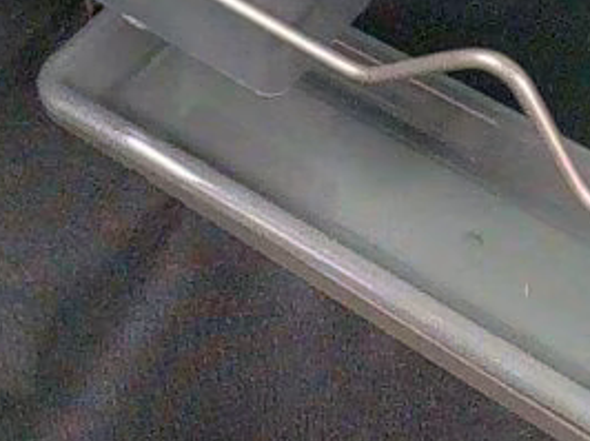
(1) How far off is point (x=18, y=56) from whoever took this picture?
1. 0.033 m 2. 0.064 m 3. 0.252 m 4. 0.127 m
Solution: 3. 0.252 m
(2) distance from point (x=551, y=388) to point (x=156, y=140)?
1. 0.061 m 2. 0.033 m 3. 0.112 m
Solution: 3. 0.112 m
(3) Is the separation between point (x=444, y=373) and the camera under 0.1 m?
1. Yes 2. No
Solution: 2. No
(4) Which of these is closer to the viewer: point (x=551, y=388) or point (x=156, y=140)?
1. point (x=156, y=140) 2. point (x=551, y=388)
Solution: 2. point (x=551, y=388)
(5) How far into the scene is point (x=387, y=313), counting from the camera?
1. 0.207 m 2. 0.401 m
Solution: 1. 0.207 m
(6) How far back from the lens is point (x=134, y=211)?
1. 0.095 m 2. 0.228 m 3. 0.147 m
Solution: 2. 0.228 m
(7) what is distance of point (x=47, y=229) to the camera
1. 0.224 m 2. 0.049 m 3. 0.105 m 4. 0.479 m
Solution: 1. 0.224 m
